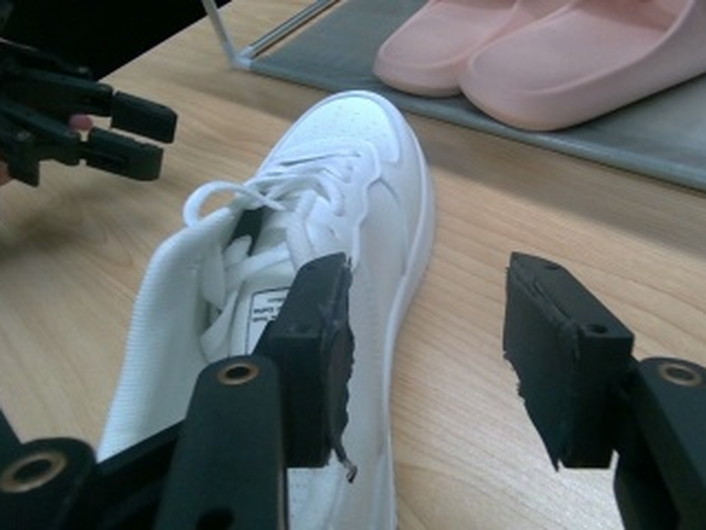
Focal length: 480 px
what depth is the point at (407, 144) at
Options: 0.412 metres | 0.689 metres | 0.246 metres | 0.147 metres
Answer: 0.246 metres
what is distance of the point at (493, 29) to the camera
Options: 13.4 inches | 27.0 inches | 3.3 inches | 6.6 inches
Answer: 13.4 inches
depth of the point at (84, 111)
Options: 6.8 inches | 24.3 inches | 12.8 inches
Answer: 12.8 inches
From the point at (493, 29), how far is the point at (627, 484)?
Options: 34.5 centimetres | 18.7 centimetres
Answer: 34.5 centimetres
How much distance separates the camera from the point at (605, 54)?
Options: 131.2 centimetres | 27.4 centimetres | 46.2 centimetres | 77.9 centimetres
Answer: 27.4 centimetres
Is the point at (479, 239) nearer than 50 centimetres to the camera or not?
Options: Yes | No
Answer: Yes
